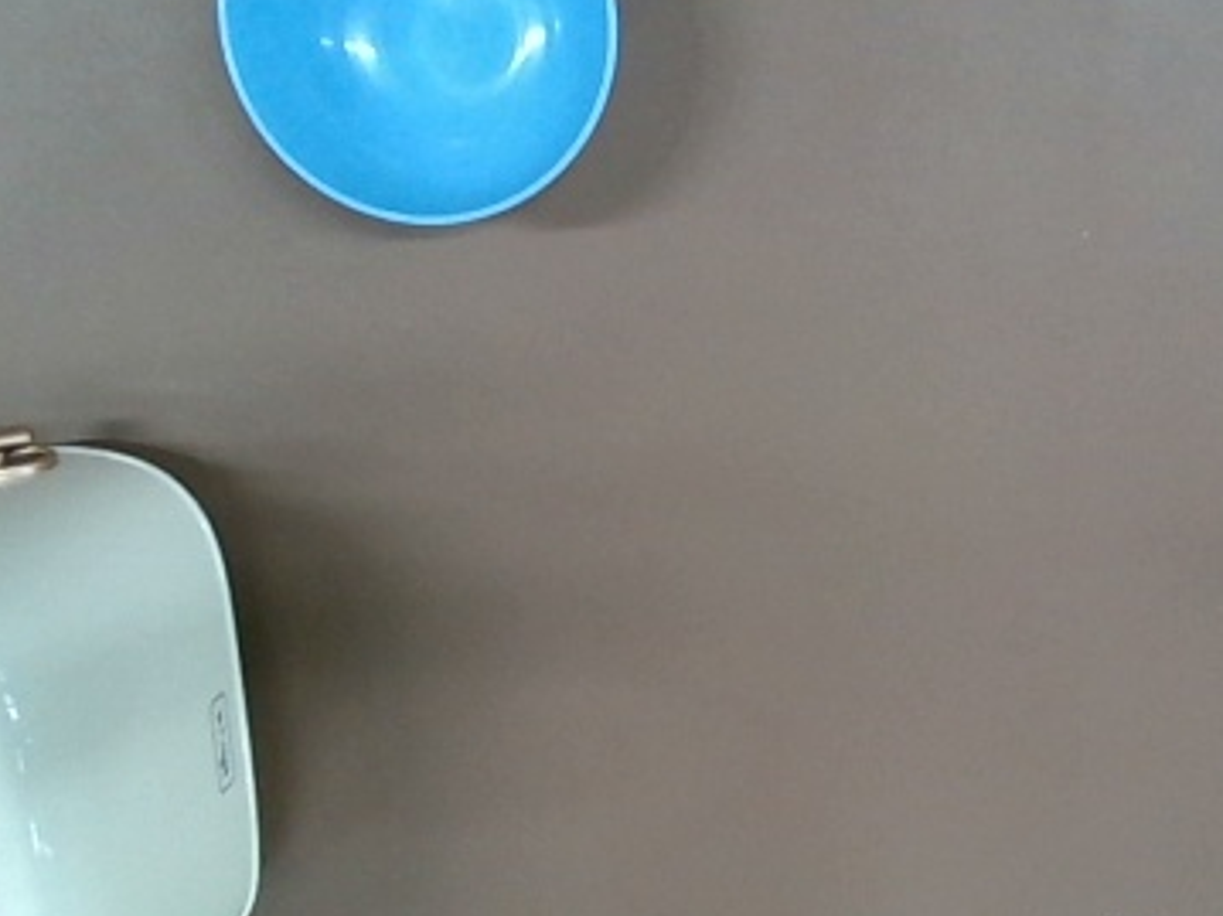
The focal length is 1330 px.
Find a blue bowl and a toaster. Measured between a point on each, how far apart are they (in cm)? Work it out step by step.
Blue bowl: pixel (420, 18), depth ≈ 49.2 cm
Toaster: pixel (15, 784), depth ≈ 39.9 cm
Gap across the image ≈ 28.1 cm
Depth gap = 49.2 − 39.9 = 9.3 cm
Straight-line distance = √(gap across the image² + depth gap²) = √(28.1² + 9.3²) = 29.6 cm
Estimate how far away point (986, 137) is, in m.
0.515
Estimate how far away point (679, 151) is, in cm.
51.4
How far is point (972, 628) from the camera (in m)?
0.569
